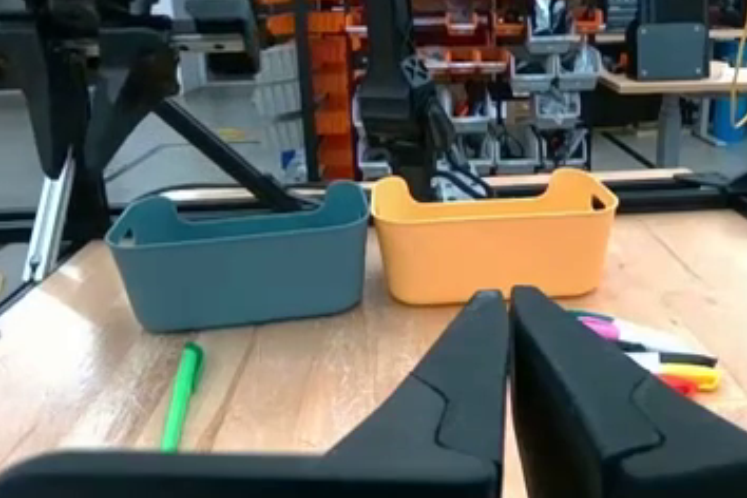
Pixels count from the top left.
Operator: Does aligning the hand with the green marker near (193, 355) involve moving right?
Robot: Nope.
Operator: What's the image-vertical offset of the green marker near (193, 355) from the gripper's line in the wrist camera? (Unit: cm) Tell me briefly.
Robot: Nudge it 22.1 centimeters down.
Operator: How far should I advance the hand so its fingertips are level with the green marker near (193, 355)? (Unit: cm) Tell me briefly.
Robot: 32.2 centimeters more.
